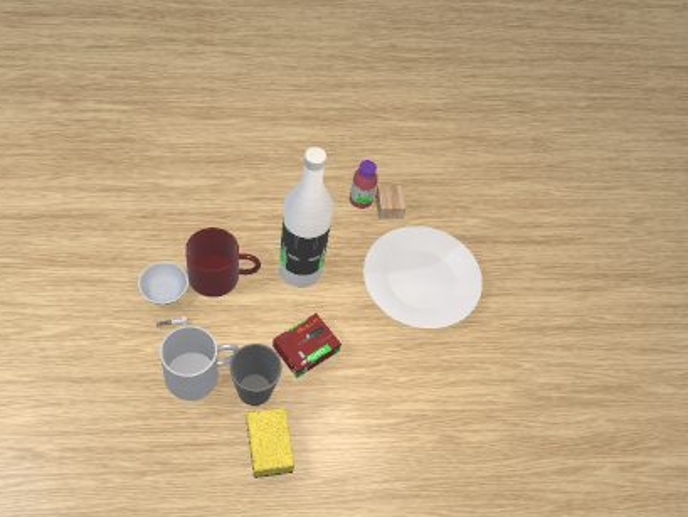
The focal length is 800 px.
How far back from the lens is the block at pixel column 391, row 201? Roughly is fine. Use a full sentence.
The block at pixel column 391, row 201 has a depth from the camera of 1.4 m.
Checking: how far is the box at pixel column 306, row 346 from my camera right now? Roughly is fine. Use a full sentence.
The estimated depth of the box at pixel column 306, row 346 from the camera is 1.3 m.
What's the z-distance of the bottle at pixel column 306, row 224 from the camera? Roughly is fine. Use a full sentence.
The bottle at pixel column 306, row 224 is at a depth of 1.2 m.
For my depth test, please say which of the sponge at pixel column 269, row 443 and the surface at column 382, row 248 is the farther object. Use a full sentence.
Between the surface at column 382, row 248 and the sponge at pixel column 269, row 443, the one that lies farther from the camera is the surface at column 382, row 248.
